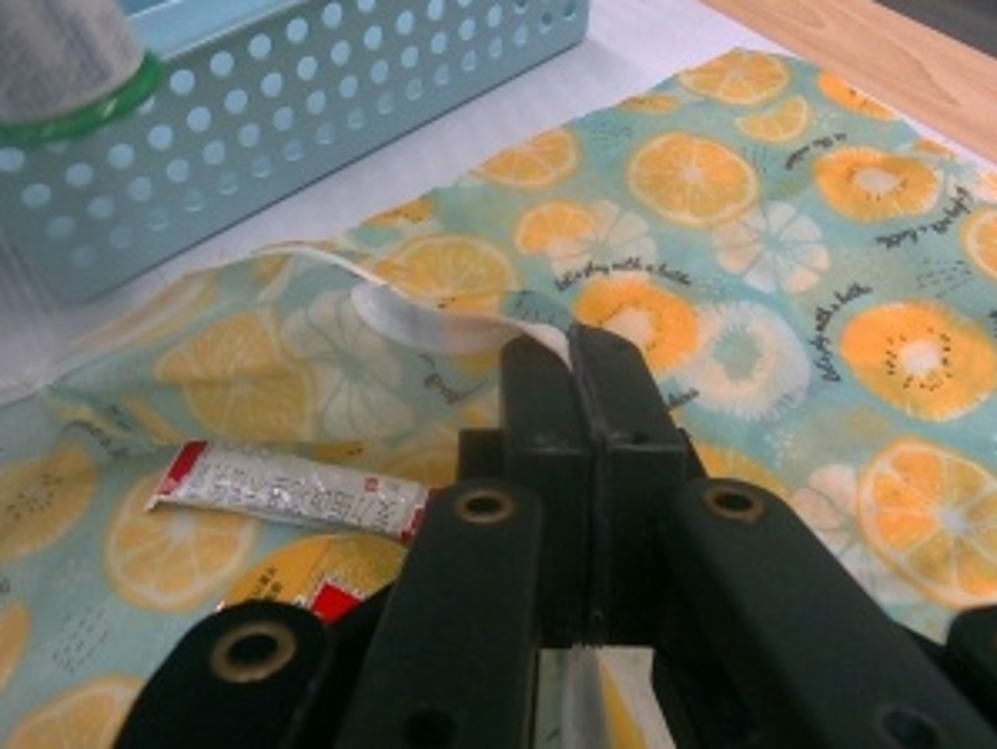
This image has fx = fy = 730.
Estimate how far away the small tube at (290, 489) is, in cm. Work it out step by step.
True size ≈ 1.9 cm
Endpoints: (285, 523), (295, 456)
Size in pixels = √((295 − 285)² + (523 − 456)²) = 68 px
Depth = focal length × true size ÷ size in pixels = 730 × 1.9 ÷ 68 = 20.4 cm
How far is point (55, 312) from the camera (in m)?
0.28
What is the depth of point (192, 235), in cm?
28.8
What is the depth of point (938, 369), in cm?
23.6
